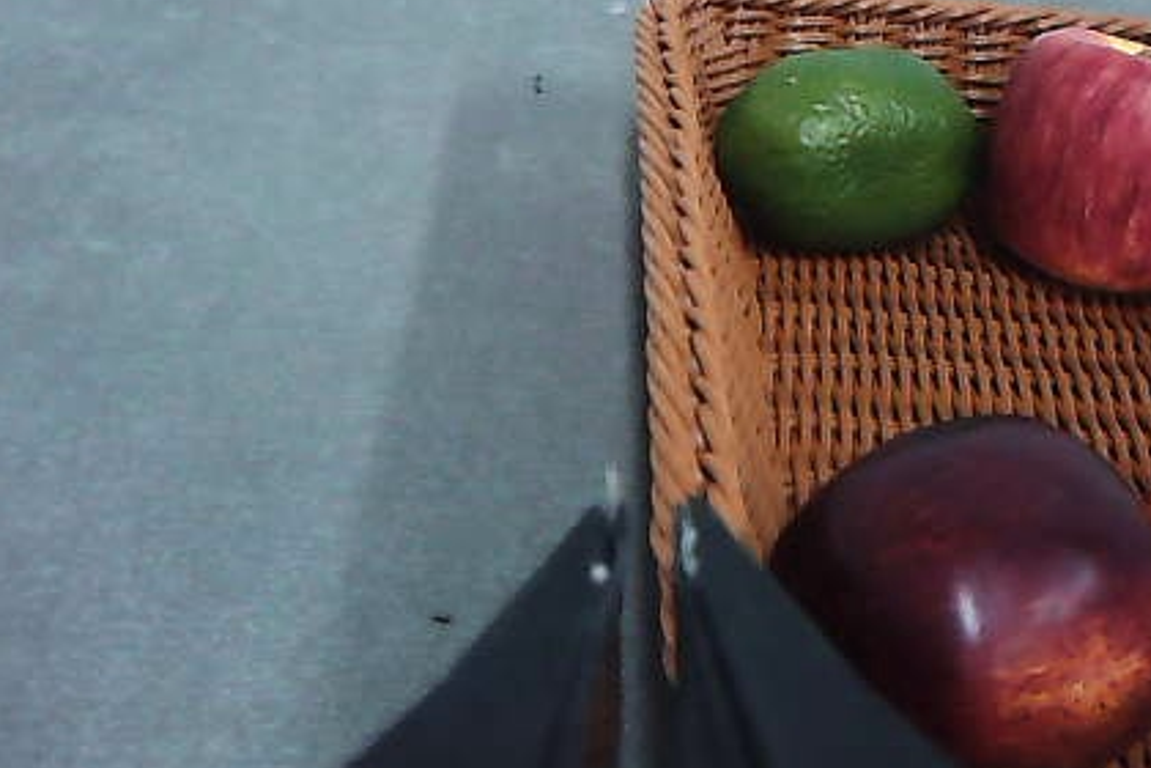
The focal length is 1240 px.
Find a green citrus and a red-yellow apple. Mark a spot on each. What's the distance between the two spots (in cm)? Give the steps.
Green citrus: pixel (848, 146), depth ≈ 33.6 cm
Red-yellow apple: pixel (1122, 138), depth ≈ 32.8 cm
Difference in the image plane ≈ 7.1 cm
Depth difference = 33.6 - 32.8 = 0.8 cm
Straight-line distance = sqrt(difference in the image plane^2 + depth difference^2) = sqrt(7.1^2 + 0.8^2) = 7.1 cm
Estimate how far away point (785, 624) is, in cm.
9.9
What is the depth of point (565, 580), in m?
0.107
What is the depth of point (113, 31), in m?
0.466
